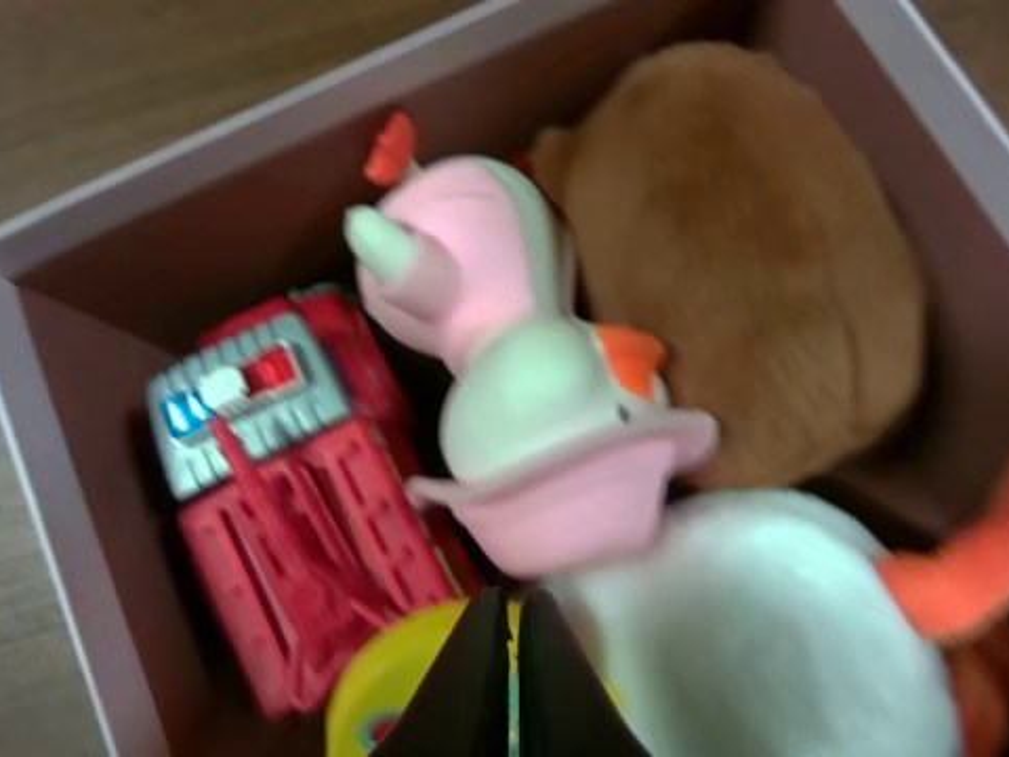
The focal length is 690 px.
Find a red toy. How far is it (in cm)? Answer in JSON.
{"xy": [301, 535], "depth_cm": 13.8}
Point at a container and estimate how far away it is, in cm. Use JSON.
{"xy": [68, 411], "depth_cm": 13.7}
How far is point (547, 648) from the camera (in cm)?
7.3
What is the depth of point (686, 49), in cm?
14.9
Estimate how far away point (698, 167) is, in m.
0.138
